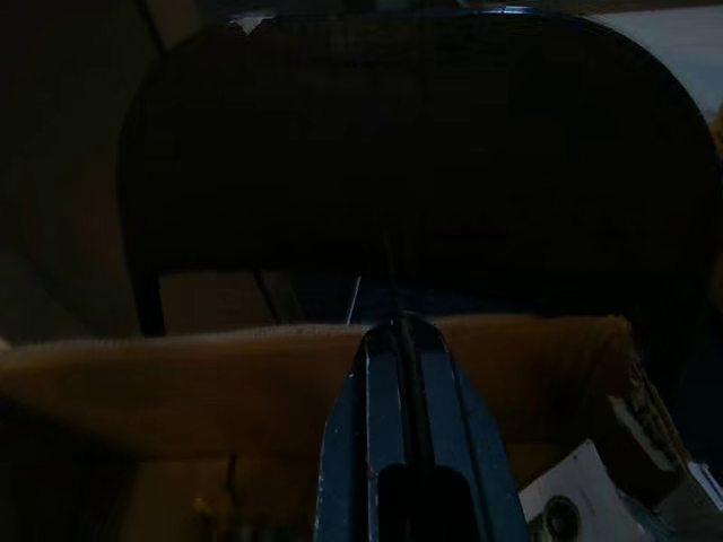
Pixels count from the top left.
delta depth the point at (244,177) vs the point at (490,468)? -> The point at (244,177) is 0.240 m farther back.
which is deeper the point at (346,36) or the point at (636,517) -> My answer is the point at (346,36).
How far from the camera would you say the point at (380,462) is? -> Approximately 0.068 m.
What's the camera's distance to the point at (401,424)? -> Looks like 0.073 m.
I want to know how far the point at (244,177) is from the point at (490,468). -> About 0.273 m.
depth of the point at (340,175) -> Estimated at 0.288 m.
